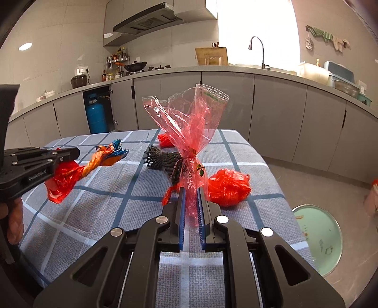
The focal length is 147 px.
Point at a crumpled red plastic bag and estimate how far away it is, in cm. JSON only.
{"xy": [228, 187], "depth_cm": 20.2}
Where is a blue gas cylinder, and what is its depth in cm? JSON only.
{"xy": [97, 116], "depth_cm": 159.3}
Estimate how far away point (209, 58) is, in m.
1.317
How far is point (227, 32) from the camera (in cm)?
117.1
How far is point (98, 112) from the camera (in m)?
1.591
